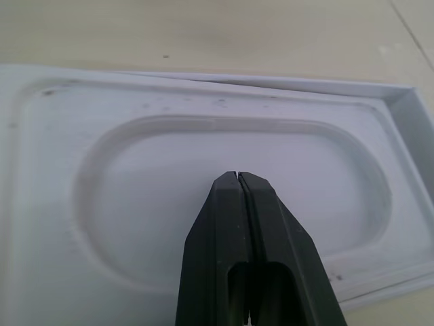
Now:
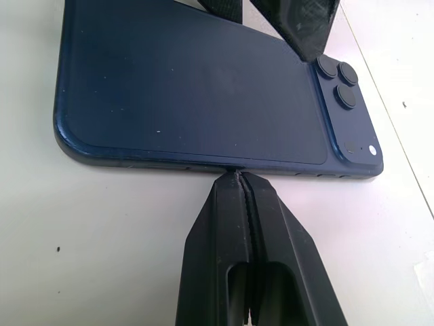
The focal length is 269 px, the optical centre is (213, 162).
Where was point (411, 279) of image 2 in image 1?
[377, 65]
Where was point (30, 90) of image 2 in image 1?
out of view
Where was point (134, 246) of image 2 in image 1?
[156, 13]
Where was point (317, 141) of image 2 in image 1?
out of view
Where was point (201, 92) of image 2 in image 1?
out of view
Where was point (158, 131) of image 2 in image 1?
out of view
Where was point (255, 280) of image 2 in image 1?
on the gripper
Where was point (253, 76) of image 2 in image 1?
out of view
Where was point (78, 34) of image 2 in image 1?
out of view
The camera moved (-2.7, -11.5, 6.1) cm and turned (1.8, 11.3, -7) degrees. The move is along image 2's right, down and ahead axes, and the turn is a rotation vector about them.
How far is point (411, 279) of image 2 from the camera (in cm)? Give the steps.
Match in image 1: (377, 65)
Lens distortion: small
Without the rotation = (377, 65) rotated by (-1.8, -11.3, 7) degrees = (319, 98)
Parallax in y = 98 - 279 = -181 px
Pixels from centre = 98 - 162 = -64 px
Depth = (focal length * move down - pixels from centre * move ahead) / parallax = (269 * (-11.5) - (-64) * 6.1) / (-181) = (-3093.5 - (-390.4)) / (-181) = -2703.1 / (-181) = 14.9 cm
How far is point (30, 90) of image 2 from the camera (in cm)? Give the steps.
Match in image 1: out of view, so can't triangulate
Estimated depth ~ 9.2 cm
